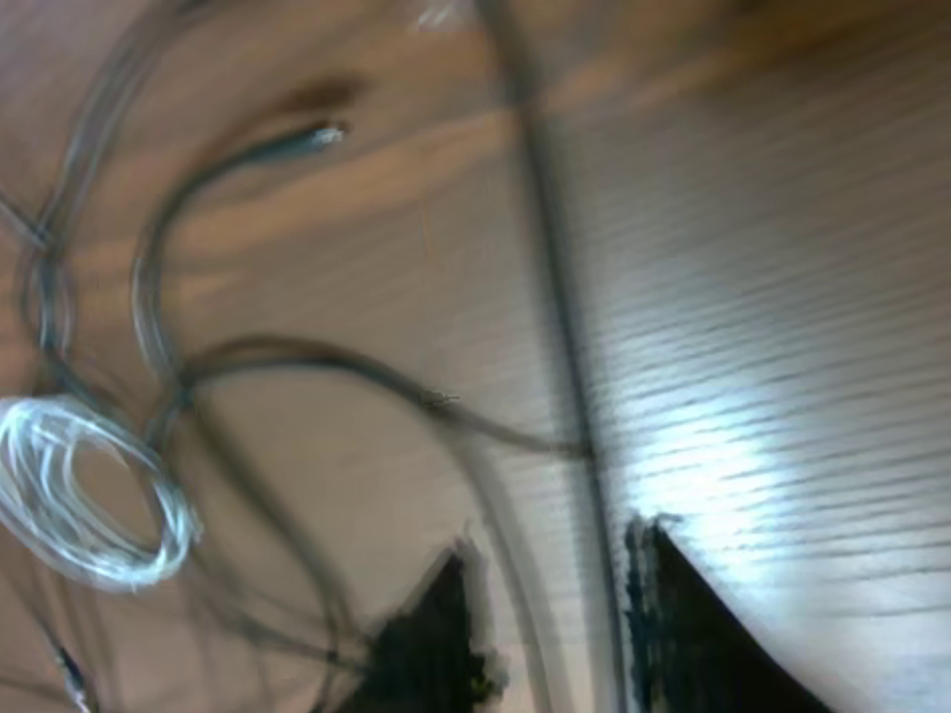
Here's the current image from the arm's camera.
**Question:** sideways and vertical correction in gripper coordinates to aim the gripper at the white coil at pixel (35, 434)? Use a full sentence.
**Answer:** Move the gripper 24.0 centimeters to the left and 8.8 centimeters down.

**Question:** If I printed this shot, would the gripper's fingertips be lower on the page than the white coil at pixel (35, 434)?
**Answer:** Yes.

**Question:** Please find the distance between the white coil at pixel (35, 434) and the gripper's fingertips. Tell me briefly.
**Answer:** Roughly 31.8 centimeters.

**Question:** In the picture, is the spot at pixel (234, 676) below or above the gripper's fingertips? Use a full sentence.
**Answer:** In the picture, the spot at pixel (234, 676) is below the gripper's fingertips.

